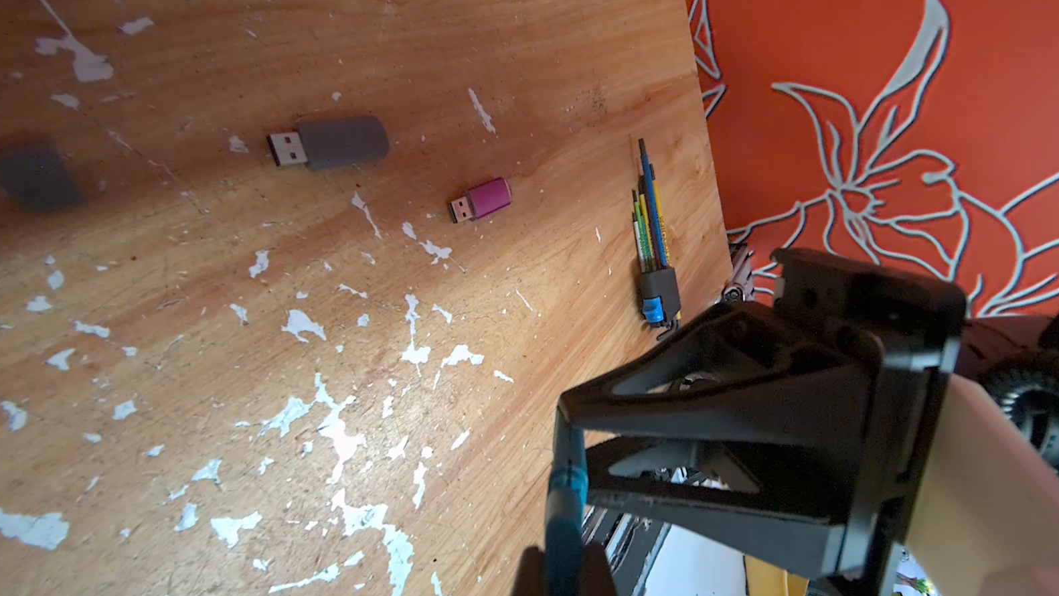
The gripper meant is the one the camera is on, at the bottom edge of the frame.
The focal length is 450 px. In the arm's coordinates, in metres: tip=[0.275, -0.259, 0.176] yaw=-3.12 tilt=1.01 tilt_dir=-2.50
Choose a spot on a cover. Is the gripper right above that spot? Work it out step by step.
Cover: at (564, 566)
Where the gripper would land: (276, 453)
Error right in the image: about -0.007 m (measured in the arm's xy plane; from this camera angle, the point appears right of the landing spot)
Error up in the image: about 0.003 m
Image right, in the arm's axes = (cos(yaw), sin(yaw)) = (cos(-3.12), sin(-3.12)) = (-1.000, -0.022)
Image up, in the arm's axes = (-sin(yaw), cos(yaw)) = (0.022, -1.000)
Move = error right * image right + error up * image up = -0.007 * (-1.000, -0.022) + 0.003 * (0.022, -1.000) = (0.007, -0.003) m
Target = tip + move = (0.275, -0.259) + (0.007, -0.003) = (0.282, -0.262) m
Length of the move = sqrt(0.007^2 + (-0.003)^2) = 0.008 m
Lined up (within 0.02 m)? 0.008 < 0.02, so yes
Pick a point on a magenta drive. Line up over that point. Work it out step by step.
Magenta drive: at (480, 200)
Where the gripper would land: (276, 453)
Error right in the image: about 0.102 m
Error up in the image: about 0.121 m
Image right, in the arm's axes = (cos(yaw), sin(yaw)) = (cos(-3.12), sin(-3.12)) = (-1.000, -0.022)
Image up, in the arm's axes = (-sin(yaw), cos(yaw)) = (0.022, -1.000)
Move = error right * image right + error up * image up = 0.102 * (-1.000, -0.022) + 0.121 * (0.022, -1.000) = (-0.099, -0.123) m
Target = tip + move = (0.275, -0.259) + (-0.099, -0.123) = (0.176, -0.382) m
Length of the move = sqrt((-0.099)^2 + (-0.123)^2) = 0.158 m
Lined up before the move (within 0.02 m)? 0.158 >= 0.02, so no
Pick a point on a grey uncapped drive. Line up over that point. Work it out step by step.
Grey uncapped drive: at (331, 143)
Where the gripper would land: (276, 453)
Error right in the image: about 0.015 m
Error up in the image: about 0.126 m
Image right, in the arm's axes = (cos(yaw), sin(yaw)) = (cos(-3.12), sin(-3.12)) = (-1.000, -0.022)
Image up, in the arm's axes = (-sin(yaw), cos(yaw)) = (0.022, -1.000)
Move = error right * image right + error up * image up = 0.015 * (-1.000, -0.022) + 0.126 * (0.022, -1.000) = (-0.012, -0.126) m
Target = tip + move = (0.275, -0.259) + (-0.012, -0.126) = (0.263, -0.385) m
Length of the move = sqrt((-0.012)^2 + (-0.126)^2) = 0.127 m
Lined up before the move (within 0.02 m)? 0.127 >= 0.02, so no
